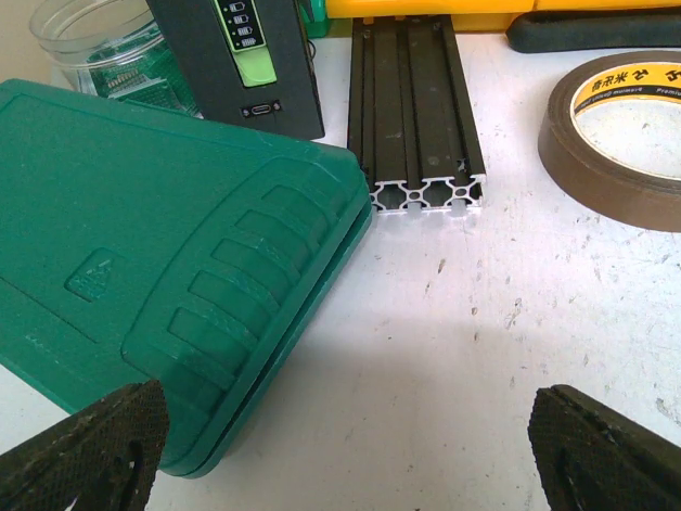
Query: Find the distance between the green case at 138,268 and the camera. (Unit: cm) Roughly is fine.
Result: ~14 cm.
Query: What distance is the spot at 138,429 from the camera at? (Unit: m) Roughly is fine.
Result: ~0.08 m.
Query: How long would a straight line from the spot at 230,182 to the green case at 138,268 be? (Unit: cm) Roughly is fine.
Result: ~4 cm.
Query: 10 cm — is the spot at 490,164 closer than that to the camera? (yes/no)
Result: No.
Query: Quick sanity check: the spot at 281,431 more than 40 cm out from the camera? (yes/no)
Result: No.
